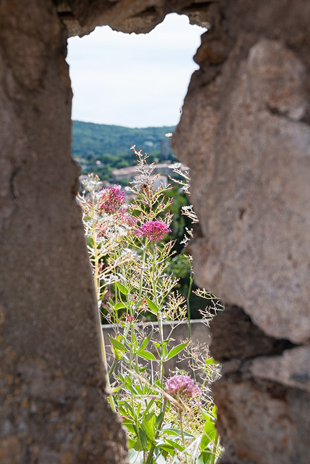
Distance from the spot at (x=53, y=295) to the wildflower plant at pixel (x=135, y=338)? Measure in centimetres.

35.6 cm

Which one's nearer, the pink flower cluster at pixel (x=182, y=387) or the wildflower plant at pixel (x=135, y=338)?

The pink flower cluster

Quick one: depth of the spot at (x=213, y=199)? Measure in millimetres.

879 mm

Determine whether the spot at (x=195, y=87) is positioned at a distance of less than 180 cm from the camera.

Yes

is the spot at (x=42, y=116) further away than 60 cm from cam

Yes

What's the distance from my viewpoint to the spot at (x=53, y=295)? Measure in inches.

35.2 in

